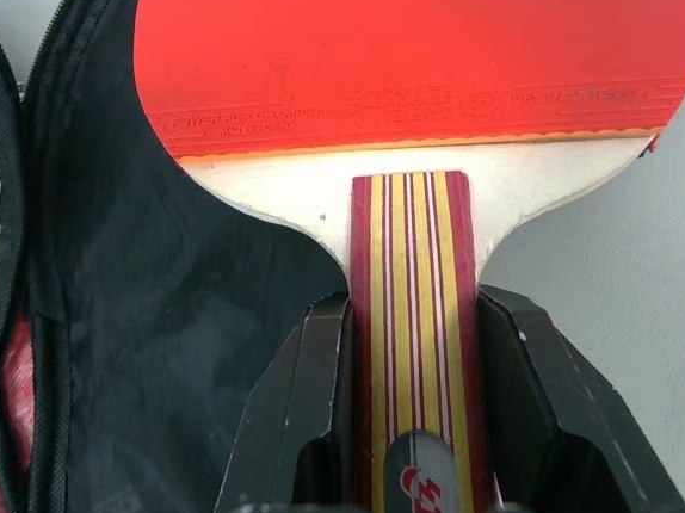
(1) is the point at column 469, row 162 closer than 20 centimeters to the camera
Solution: yes
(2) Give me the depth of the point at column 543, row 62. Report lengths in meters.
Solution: Close to 0.104 meters.
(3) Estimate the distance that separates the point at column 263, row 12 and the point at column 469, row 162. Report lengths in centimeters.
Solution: Around 6.2 centimeters, point to point.
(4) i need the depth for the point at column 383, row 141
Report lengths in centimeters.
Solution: 10.6 centimeters, roughly.
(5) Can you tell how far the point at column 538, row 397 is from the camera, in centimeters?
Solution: 6.2 centimeters, roughly.
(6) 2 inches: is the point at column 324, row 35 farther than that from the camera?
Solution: yes
